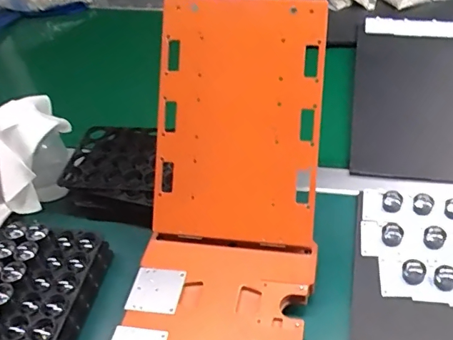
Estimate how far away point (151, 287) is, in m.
0.424
